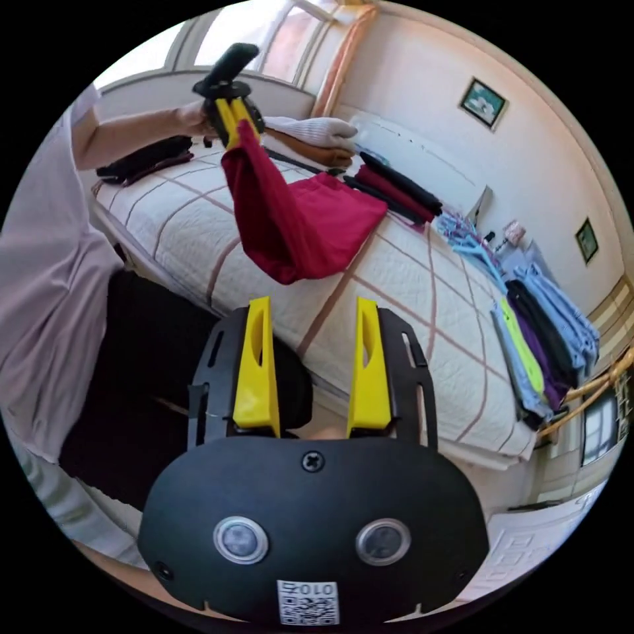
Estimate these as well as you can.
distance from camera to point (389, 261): 38.7 centimetres.
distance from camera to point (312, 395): 28.9 centimetres.
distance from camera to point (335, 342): 28.2 centimetres.
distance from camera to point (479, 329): 38.7 centimetres.
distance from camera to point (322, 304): 28.7 centimetres.
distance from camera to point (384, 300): 31.5 centimetres.
